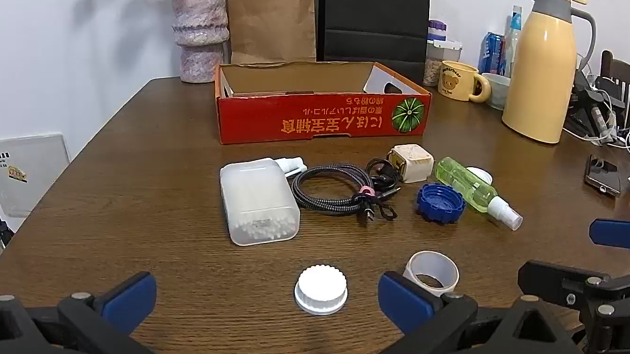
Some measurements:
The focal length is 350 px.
Assess: is the frosted plastic box near (x=260, y=208) narrow enough for a finger spread of 10 cm?
[1] Yes [2] No
[1]
Which vertical direction in the frame gets the red cardboard box near (x=284, y=101) over to the frosted plastic box near (x=260, y=208)?
[1] down [2] up
[1]
From the camera's view, to reach the white cap near (x=499, y=208), which way must the red cardboard box near (x=284, y=101) travel horizontally?
[1] right [2] left
[1]
Which horizontal direction in the frame leads the white cap near (x=499, y=208) to the frosted plastic box near (x=260, y=208)?
[1] right [2] left
[2]
Using the white cap near (x=499, y=208) as the origin, is the red cardboard box near (x=284, y=101) up or down along the image's vertical axis?
[1] up [2] down
[1]
